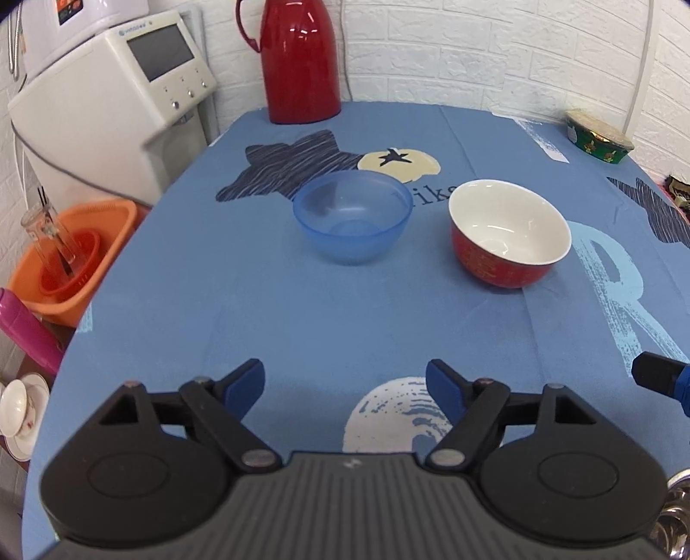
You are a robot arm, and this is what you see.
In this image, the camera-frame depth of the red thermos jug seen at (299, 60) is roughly forty-two centimetres.
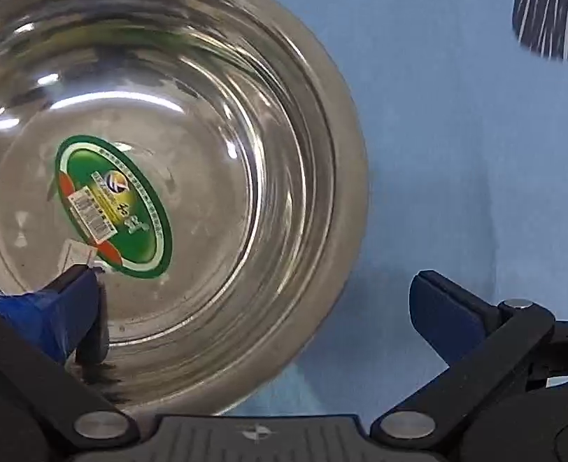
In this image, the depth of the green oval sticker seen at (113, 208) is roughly fourteen centimetres.
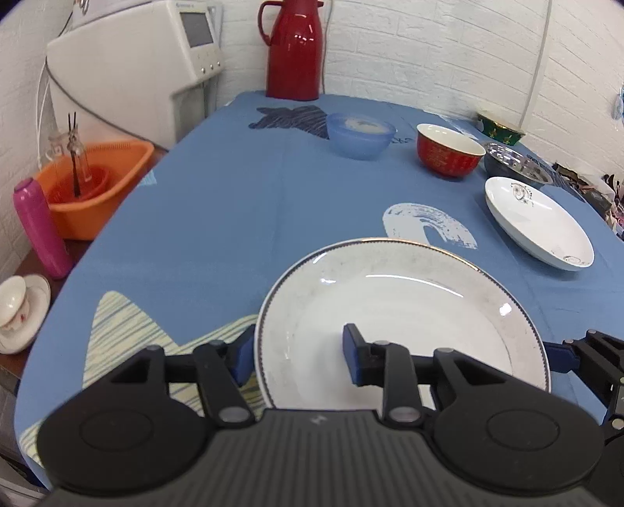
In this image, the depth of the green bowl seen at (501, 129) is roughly sixty-one centimetres.
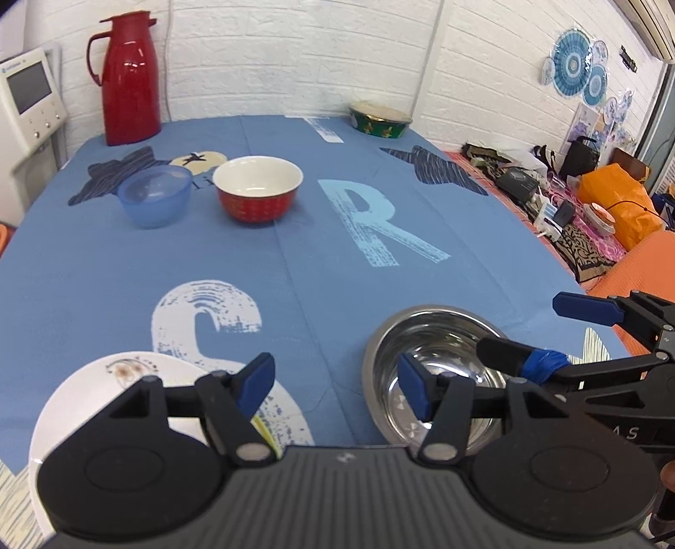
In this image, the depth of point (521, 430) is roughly six centimetres.
